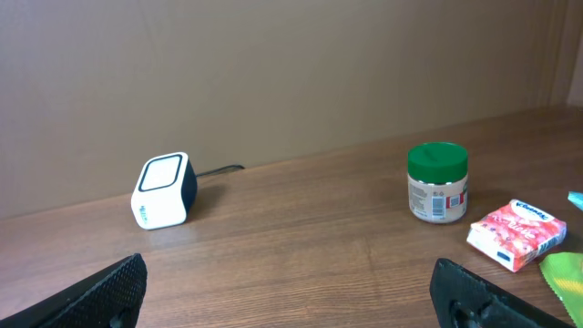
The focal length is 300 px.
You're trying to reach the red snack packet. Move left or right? right
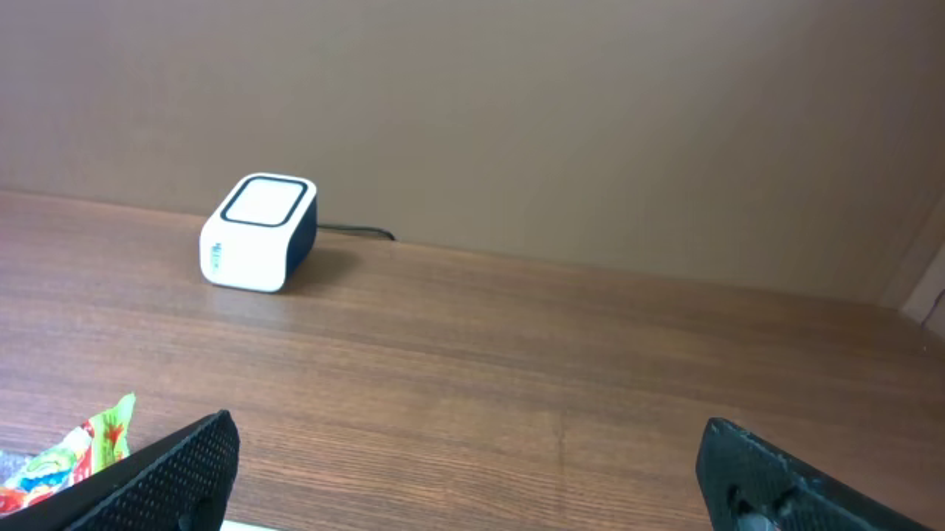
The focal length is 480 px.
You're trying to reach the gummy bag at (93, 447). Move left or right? left
